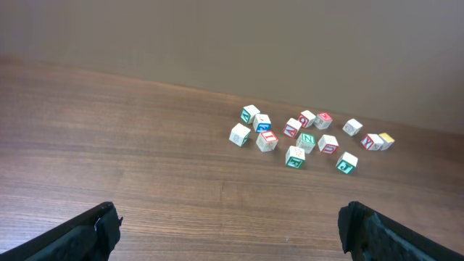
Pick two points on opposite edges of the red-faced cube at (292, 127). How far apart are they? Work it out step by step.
True span ~ 4.0 cm
Endpoints: (288, 135), (296, 120)
Apparent span = sqrt((296 - 288)**2 + (135 - 120)**2) = 17 px
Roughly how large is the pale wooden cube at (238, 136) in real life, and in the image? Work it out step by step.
True span ~ 4.0 cm
Endpoints: (234, 143), (244, 126)
Apparent span = sqrt((244 - 234)**2 + (143 - 126)**2) = 20 px
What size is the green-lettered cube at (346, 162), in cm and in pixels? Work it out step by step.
True span ~ 4.0 cm
Endpoints: (343, 171), (351, 154)
Apparent span = sqrt((351 - 343)**2 + (171 - 154)**2) = 19 px
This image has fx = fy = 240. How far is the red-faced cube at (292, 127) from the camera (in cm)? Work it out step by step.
Depth = focal length * true span / apparent span = 240 * 4.0 / 17 = 56.5 cm
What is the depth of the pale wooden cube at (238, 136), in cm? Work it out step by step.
Depth = focal length * true span / apparent span = 240 * 4.0 / 20 = 48.0 cm
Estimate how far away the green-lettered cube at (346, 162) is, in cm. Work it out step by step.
Depth = focal length * true span / apparent span = 240 * 4.0 / 19 = 50.5 cm
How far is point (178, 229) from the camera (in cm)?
33.2
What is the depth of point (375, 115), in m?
0.698
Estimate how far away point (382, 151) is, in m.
0.591
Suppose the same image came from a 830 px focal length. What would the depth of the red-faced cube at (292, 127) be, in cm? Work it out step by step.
Depth = focal length * true span / apparent span = 830 * 4.0 / 17 = 195.3 cm
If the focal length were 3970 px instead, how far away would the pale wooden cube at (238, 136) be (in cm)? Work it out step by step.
Depth = focal length * true span / apparent span = 3970 * 4.0 / 20 = 794.0 cm
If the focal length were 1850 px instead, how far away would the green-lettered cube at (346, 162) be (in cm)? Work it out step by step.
Depth = focal length * true span / apparent span = 1850 * 4.0 / 19 = 389.5 cm
